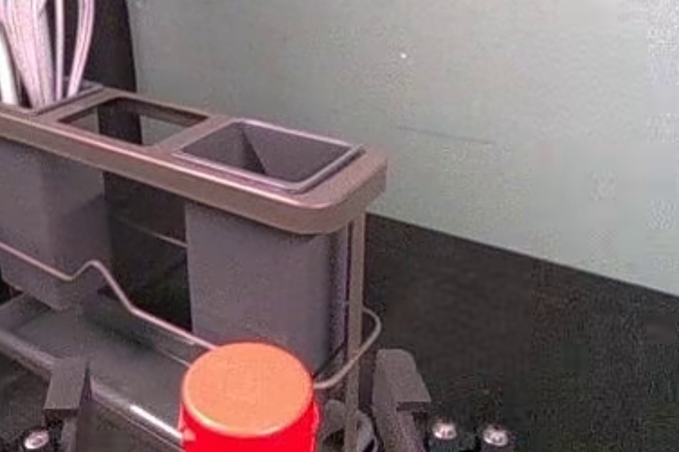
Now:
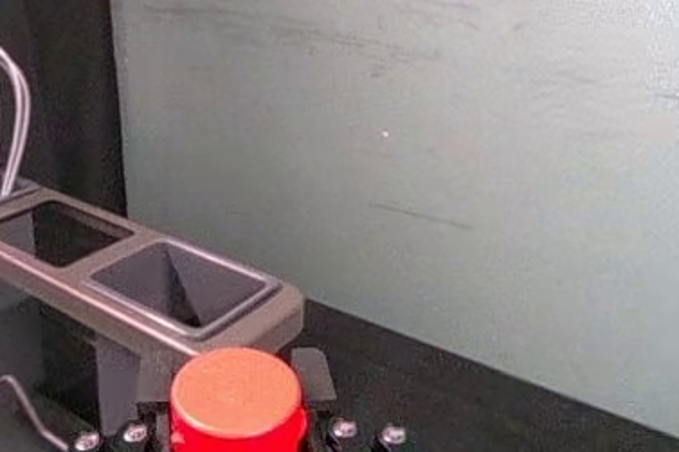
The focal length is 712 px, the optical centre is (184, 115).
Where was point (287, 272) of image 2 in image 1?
hidden
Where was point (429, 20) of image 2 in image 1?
out of view
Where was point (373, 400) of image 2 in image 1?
[424, 288]
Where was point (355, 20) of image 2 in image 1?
out of view
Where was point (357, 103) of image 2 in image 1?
[374, 26]
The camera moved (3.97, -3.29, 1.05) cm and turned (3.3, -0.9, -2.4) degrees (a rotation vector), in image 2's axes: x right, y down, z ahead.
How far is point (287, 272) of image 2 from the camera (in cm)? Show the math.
Same point in image 1: hidden, so can't triangulate
Depth by eye ≈ 94.7 cm
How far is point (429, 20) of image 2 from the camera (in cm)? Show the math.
Same point in image 1: out of view, so can't triangulate
Depth by eye ≈ 74.1 cm
